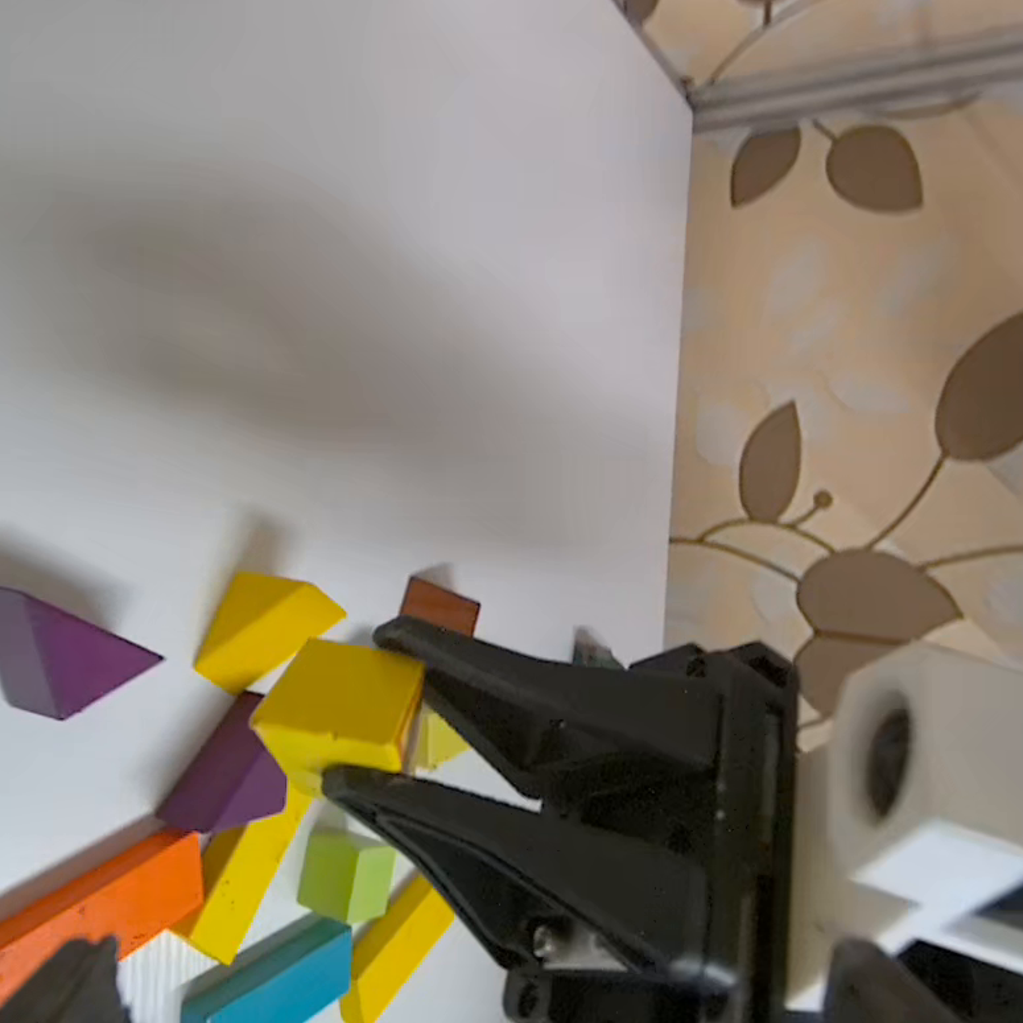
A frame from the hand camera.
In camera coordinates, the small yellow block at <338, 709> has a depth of 0.192 m.
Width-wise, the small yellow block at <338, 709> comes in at 0.032 m.
